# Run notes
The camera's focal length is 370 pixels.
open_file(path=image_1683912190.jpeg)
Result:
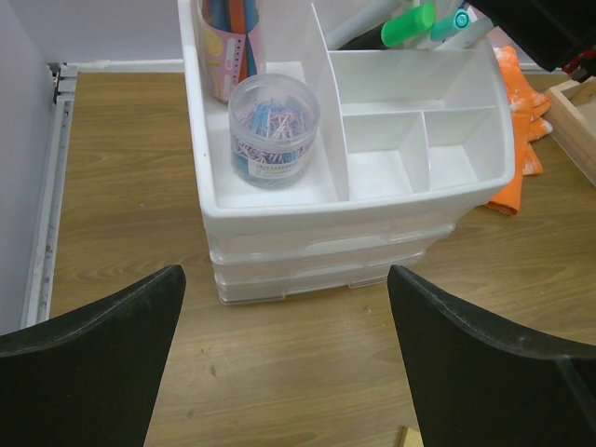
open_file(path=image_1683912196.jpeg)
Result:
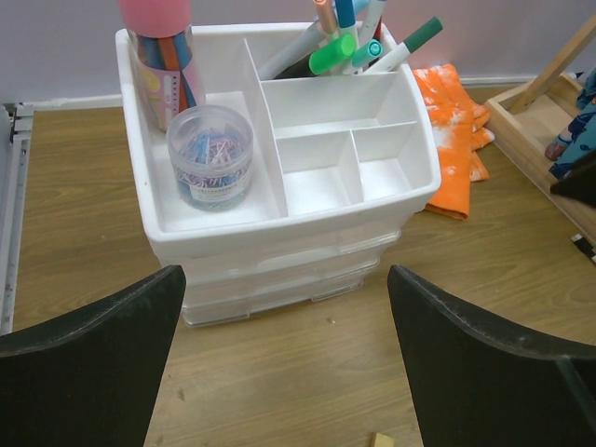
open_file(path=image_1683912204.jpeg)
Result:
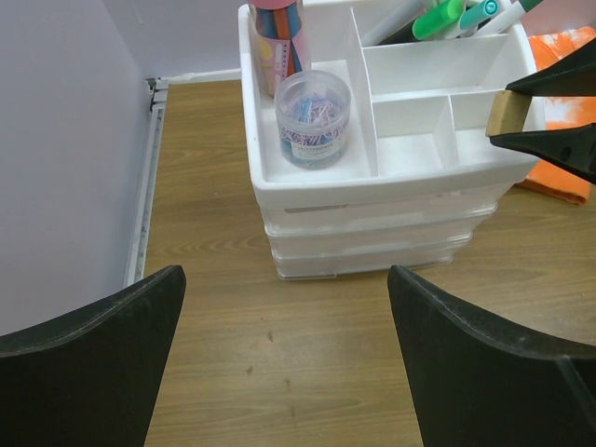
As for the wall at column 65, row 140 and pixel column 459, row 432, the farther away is the wall at column 65, row 140.
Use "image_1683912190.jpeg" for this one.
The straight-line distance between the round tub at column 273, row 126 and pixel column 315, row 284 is 23.0 centimeters.
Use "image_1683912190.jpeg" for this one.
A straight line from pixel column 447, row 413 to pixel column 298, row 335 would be 34.6 centimeters long.
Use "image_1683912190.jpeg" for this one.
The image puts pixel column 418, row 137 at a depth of 27.0 centimeters.
